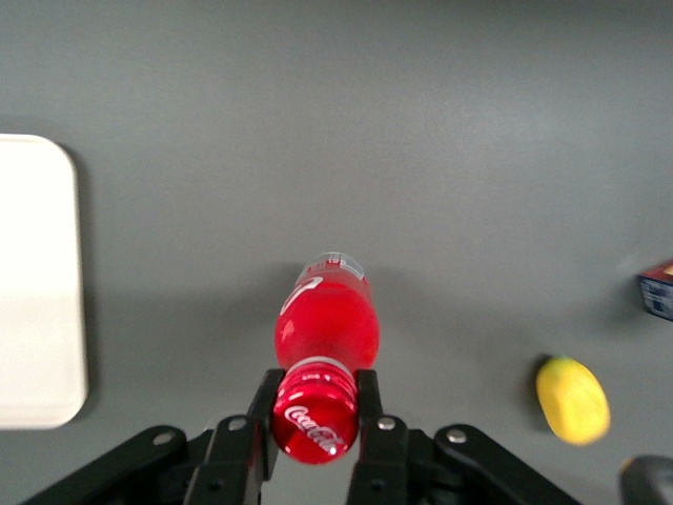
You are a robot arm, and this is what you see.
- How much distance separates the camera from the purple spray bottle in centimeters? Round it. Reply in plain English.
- I don't see the purple spray bottle anywhere in the frame.
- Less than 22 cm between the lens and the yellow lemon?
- No
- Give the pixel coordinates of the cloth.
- I can't see the cloth here.
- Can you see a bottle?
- Yes
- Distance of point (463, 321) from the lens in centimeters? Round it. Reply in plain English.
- Around 40 cm.
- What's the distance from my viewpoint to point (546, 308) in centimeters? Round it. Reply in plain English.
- 40 cm.
